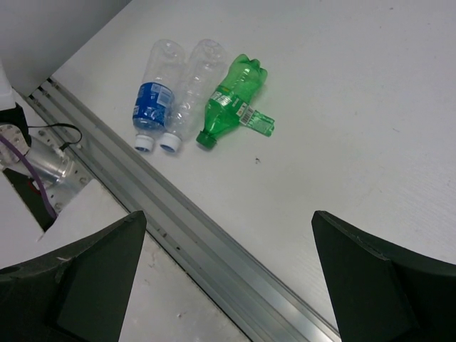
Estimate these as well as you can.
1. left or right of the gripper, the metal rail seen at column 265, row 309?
right
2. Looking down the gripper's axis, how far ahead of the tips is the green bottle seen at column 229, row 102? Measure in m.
0.283 m
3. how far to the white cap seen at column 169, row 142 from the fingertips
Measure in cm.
31.8 cm
